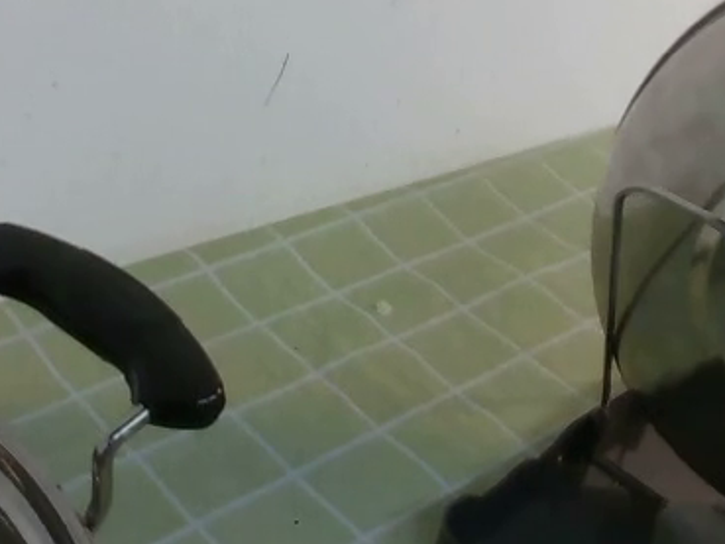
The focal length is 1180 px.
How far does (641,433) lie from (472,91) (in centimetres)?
25.3

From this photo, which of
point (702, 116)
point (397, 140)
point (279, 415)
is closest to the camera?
point (702, 116)

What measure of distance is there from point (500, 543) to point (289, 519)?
84 mm

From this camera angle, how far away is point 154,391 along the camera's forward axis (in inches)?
11.17

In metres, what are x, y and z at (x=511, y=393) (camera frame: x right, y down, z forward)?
(0.071, 0.058, 0.570)

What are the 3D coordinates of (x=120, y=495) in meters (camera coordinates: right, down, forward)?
(-0.098, 0.091, 0.475)

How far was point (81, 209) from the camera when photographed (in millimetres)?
549

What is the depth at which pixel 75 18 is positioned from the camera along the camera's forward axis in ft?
1.604

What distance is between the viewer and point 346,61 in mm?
626

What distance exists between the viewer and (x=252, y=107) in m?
0.595

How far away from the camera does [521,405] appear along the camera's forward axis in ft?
1.850

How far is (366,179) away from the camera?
69.4 centimetres

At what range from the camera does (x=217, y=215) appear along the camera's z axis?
0.622 m

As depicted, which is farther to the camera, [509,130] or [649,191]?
[509,130]

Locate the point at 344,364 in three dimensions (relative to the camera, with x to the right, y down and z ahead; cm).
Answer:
(-0.8, 4.5, 57.0)

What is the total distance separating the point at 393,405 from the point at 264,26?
191 millimetres

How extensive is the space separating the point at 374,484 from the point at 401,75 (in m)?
0.255

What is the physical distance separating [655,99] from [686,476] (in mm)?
178

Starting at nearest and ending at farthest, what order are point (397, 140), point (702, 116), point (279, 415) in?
point (702, 116) < point (279, 415) < point (397, 140)

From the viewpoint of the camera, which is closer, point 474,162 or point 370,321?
point 370,321

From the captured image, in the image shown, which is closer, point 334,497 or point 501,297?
point 334,497

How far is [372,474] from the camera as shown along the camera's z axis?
50.8cm

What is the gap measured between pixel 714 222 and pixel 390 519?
17.5 cm
